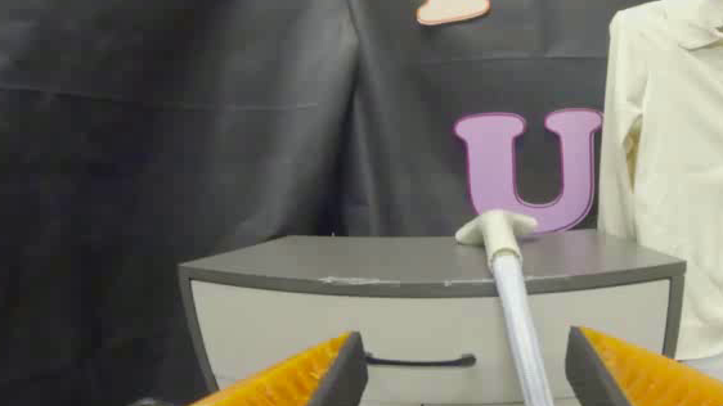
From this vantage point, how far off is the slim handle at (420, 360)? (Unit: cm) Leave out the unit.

38.6

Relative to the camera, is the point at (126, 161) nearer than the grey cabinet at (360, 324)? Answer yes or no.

No.

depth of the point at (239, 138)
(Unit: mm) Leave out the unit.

674

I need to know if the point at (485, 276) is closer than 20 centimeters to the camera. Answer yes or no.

No.

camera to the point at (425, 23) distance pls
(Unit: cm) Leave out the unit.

83.7

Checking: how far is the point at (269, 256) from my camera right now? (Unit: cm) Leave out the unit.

52.3

